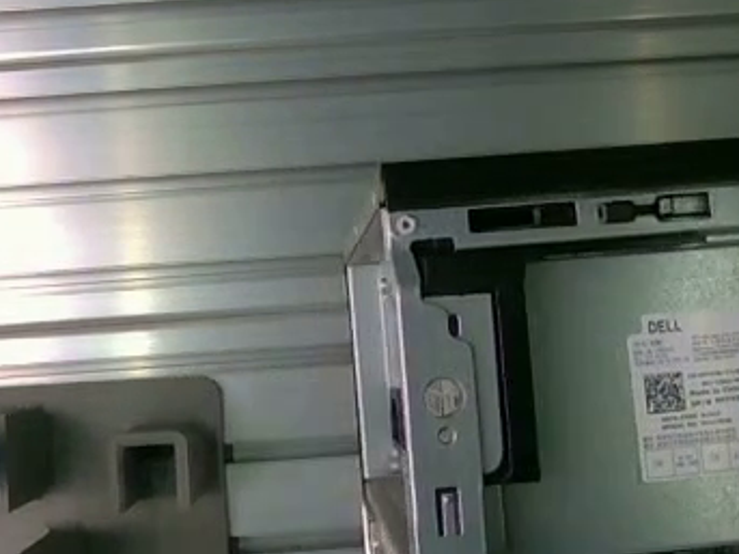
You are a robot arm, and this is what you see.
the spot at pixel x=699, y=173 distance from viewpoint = 21.5 cm.
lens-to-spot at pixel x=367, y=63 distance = 38.4 cm.
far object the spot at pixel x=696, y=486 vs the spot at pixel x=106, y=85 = The spot at pixel x=106, y=85.
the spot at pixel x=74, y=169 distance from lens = 37.0 cm.
